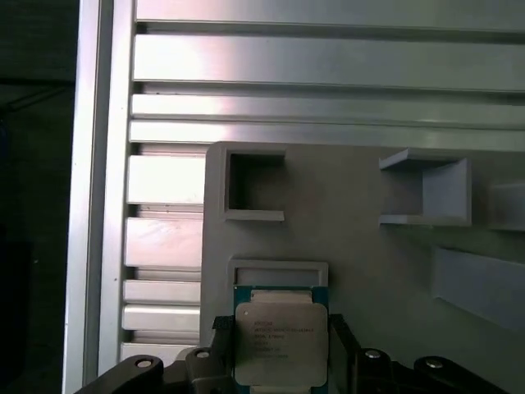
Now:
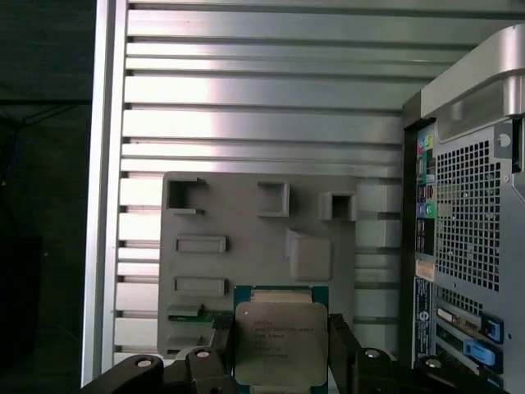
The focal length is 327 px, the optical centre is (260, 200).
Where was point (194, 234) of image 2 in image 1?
[265, 257]
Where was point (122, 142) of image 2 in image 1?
[132, 93]
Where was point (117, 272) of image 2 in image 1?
[123, 325]
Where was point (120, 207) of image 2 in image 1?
[127, 205]
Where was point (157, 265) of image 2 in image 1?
[194, 312]
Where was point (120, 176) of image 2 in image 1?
[129, 153]
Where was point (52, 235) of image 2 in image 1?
[46, 238]
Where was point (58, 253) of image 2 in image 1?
[52, 259]
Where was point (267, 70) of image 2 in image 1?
out of view
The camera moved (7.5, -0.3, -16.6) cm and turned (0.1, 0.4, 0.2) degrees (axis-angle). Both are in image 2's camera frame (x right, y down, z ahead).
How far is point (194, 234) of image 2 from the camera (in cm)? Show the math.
Match in image 1: (265, 257)
Lens distortion: small
Corrected for the turn = (265, 257) rotated by (-0.1, -0.4, -0.2) degrees = (263, 258)
Disparity in x = 263 − 194 = 69 px
Pixels from centre = 263 − 260 = 3 px
Depth = (focal length × move right − pixels from centre × move ahead) / disparity = (327 × 7.5 − 3 × (-16.6)) / 69 = (2452.5 − (-49.8)) / 69 = 2502.3 / 69 = 36.3 cm
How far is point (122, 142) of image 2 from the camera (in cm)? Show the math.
Match in image 1: (132, 93)
Lens distortion: small
Corrected for the turn = (132, 93) rotated by (-0.1, -0.4, -0.2) degrees = (129, 94)
Disparity in y = 94 − 142 = -48 px
Pixels from centre = 94 − 200 = -106 px
Depth = (focal length × move down − pixels from centre × move ahead) / disparity = (327 × (-0.3) − (-106) × (-16.6)) / (-48) = (-98.1 − 1759.6) / (-48) = -1857.7 / (-48) = 38.7 cm
